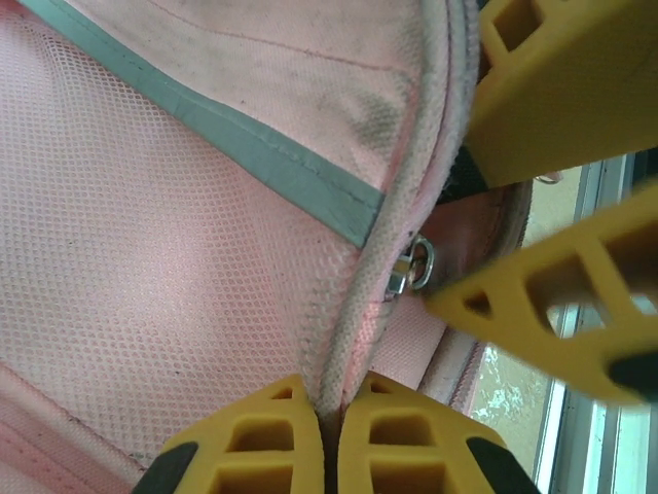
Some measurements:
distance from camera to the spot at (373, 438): 7.1 centimeters
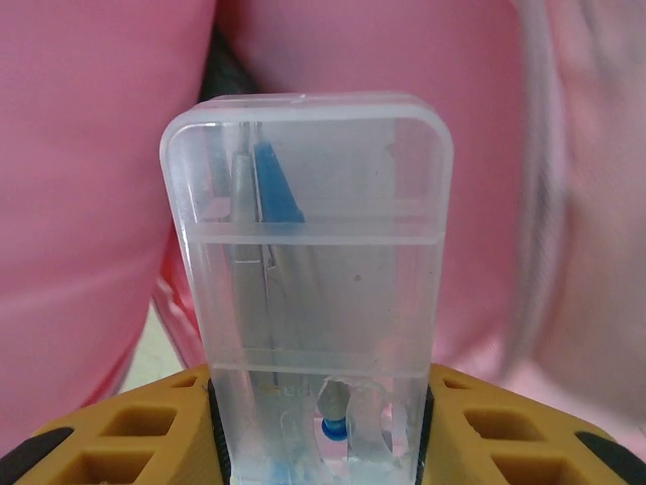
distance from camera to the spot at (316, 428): 8.2 centimeters
